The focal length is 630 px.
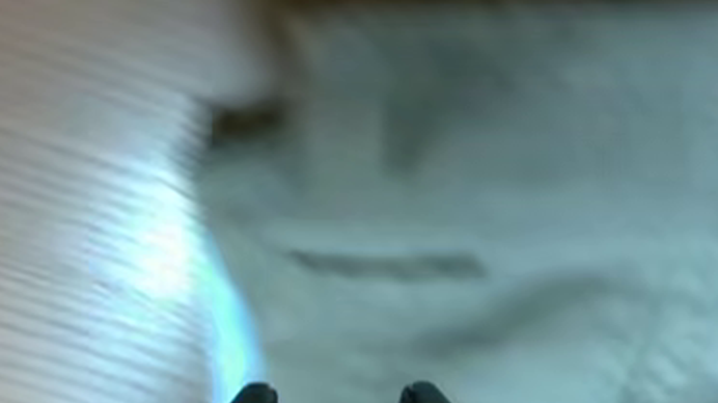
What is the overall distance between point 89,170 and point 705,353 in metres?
0.193

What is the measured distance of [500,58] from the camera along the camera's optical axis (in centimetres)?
15.9

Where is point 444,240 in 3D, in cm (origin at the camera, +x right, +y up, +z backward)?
(2.4, -1.1, -17.7)

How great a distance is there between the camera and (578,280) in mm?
186

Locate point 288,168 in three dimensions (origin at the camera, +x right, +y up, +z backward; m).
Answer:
(-0.019, 0.009, -0.164)

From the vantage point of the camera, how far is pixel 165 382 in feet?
0.608

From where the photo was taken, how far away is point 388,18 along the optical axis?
0.502 feet

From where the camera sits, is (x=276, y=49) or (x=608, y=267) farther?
(x=608, y=267)

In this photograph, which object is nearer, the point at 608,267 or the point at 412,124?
the point at 412,124

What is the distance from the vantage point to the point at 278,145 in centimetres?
16.2

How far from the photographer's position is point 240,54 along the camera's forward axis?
0.152 metres

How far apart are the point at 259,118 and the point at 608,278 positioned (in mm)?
112

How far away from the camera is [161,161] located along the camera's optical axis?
0.525 ft

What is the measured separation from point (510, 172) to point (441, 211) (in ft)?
0.070

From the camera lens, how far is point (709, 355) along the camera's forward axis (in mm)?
203

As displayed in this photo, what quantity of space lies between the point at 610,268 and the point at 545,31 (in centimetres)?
7.4

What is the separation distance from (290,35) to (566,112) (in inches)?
2.94

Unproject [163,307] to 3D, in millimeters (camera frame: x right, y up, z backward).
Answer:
(-56, -30, -176)

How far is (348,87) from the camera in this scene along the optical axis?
0.518ft

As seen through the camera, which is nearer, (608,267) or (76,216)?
(76,216)

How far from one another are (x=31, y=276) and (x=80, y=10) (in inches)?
2.90
